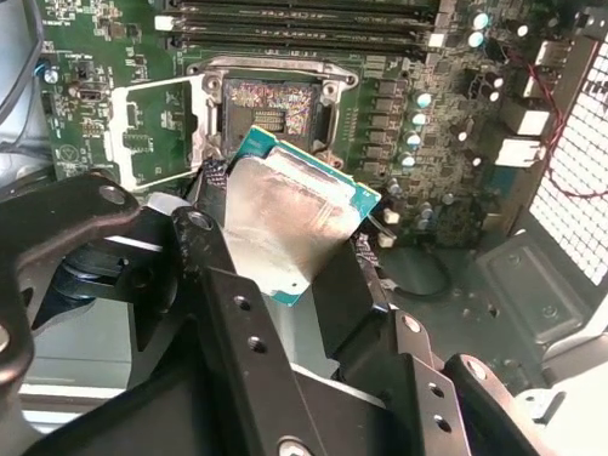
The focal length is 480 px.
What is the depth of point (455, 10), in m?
0.27
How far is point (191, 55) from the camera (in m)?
0.28
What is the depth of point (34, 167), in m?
0.35
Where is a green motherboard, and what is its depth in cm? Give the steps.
Pixel: (364, 63)
Edges: (44, 104), (499, 104)
Span in pixels = 499 - 44 = 455 px
Actual span ≈ 28.1 cm
Distance = focal length * actual span / span in pixels = 480 * 28.1 / 455 = 29.6 cm
